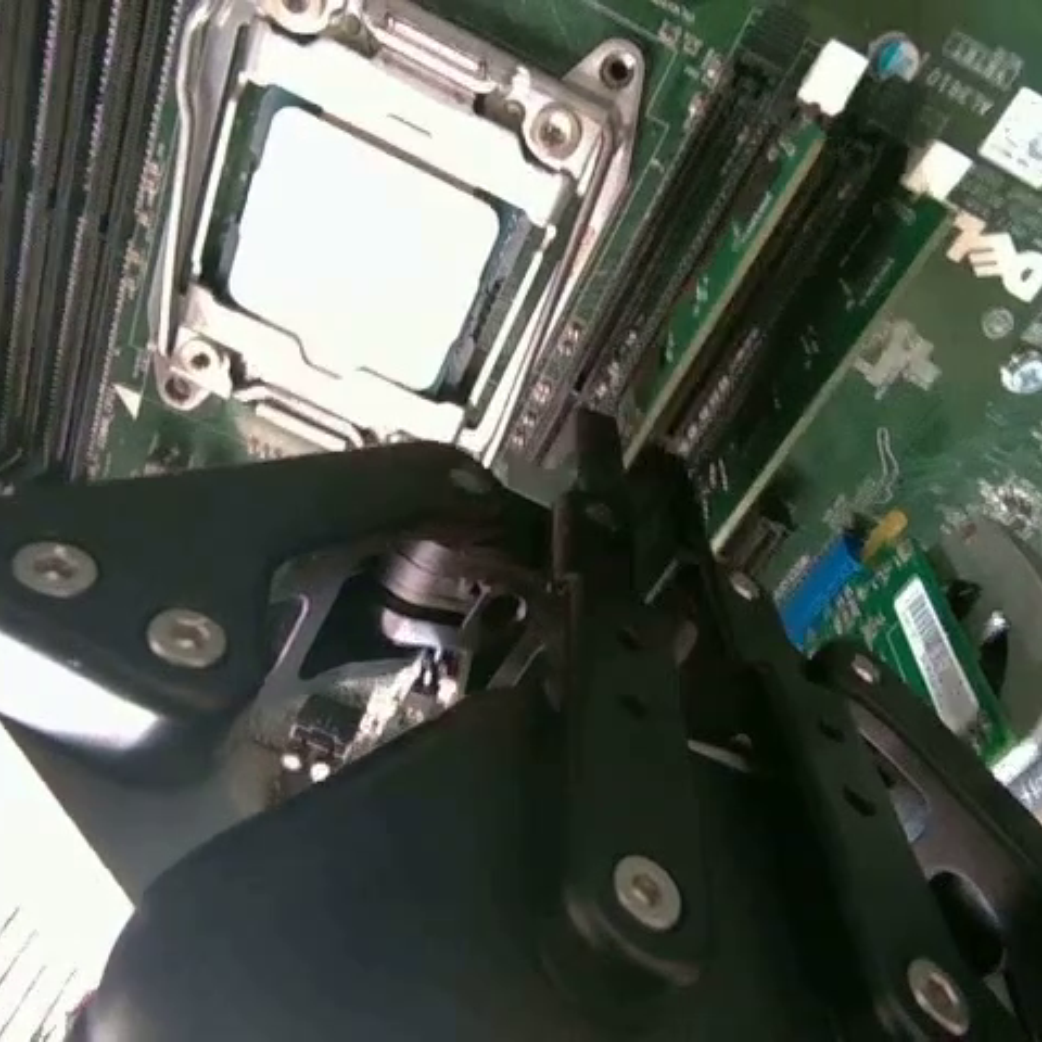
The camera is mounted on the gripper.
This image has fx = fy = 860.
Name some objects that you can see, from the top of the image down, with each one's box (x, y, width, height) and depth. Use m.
silver CPU processor: [152, 0, 493, 462]; 0.153 m
black RAM slot: [0, 0, 106, 445]; 0.147 m
black RAM slot: [20, 4, 115, 441]; 0.149 m
black RAM slot: [528, 7, 277, 449]; 0.142 m
black RAM slot: [671, 119, 234, 343]; 0.156 m
green RAM module: [623, 119, 202, 343]; 0.148 m
green RAM module: [695, 191, 254, 358]; 0.130 m
green RAM module: [808, 541, 206, 223]; 0.156 m

